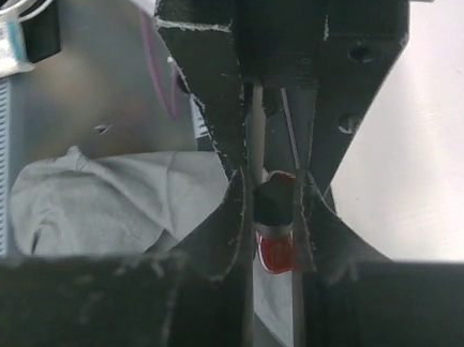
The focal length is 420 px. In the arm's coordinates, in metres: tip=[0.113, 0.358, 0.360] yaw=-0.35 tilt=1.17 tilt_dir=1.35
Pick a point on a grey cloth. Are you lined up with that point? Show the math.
Grey cloth: at (75, 204)
Spot straight below the gripper: (373, 225)
Gap right in the picture ≈ -0.323 m
Gap up in the picture ≈ 0.024 m
Picture right, in the arm's axes = (cos(yaw), sin(yaw)) = (cos(-0.35), sin(-0.35)) = (0.939, -0.343)
Picture up, in the arm's axes = (-sin(yaw), cos(yaw)) = (0.343, 0.939)
Move = gap right × picture right + gap up × picture up = -0.323 × (0.939, -0.343) + 0.024 × (0.343, 0.939) = (-0.295, 0.133) m
New position = tip + move = (0.113, 0.358) + (-0.295, 0.133) = (-0.182, 0.491) m
Distance to move = √((-0.295)² + 0.133²) = 0.324 m
Lined up (within 0.02 m)? 0.324 ≥ 0.02, so no
